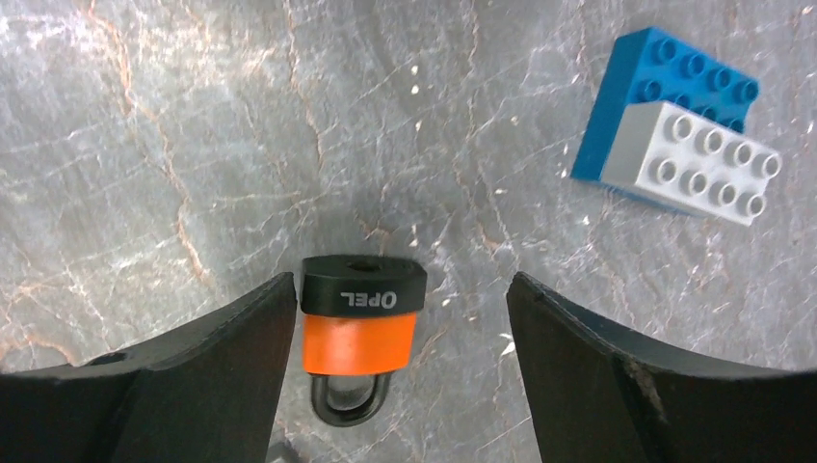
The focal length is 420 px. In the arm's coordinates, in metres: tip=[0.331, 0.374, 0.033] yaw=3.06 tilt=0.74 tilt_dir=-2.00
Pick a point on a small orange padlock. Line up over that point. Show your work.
Small orange padlock: pixel (361, 289)
Spot straight below the gripper: (402, 279)
Gap right in the image ≈ -0.016 m
Gap up in the image ≈ 0.000 m
Image right, in the arm's axes = (cos(yaw), sin(yaw)) = (cos(3.06), sin(3.06)) = (-0.997, 0.082)
Image up, in the arm's axes = (-sin(yaw), cos(yaw)) = (-0.082, -0.997)
Move = gap right · image right + gap up · image up = -0.016 · (-0.997, 0.082) + 0.000 · (-0.082, -0.997) = (0.016, -0.001) m
New position = tip + move = (0.331, 0.374) + (0.016, -0.001) = (0.347, 0.373) m
Length of the move = √(0.016² + (-0.001)²) = 0.016 m
Lined up to begin with (within 0.02 m)? 0.016 < 0.02, so yes
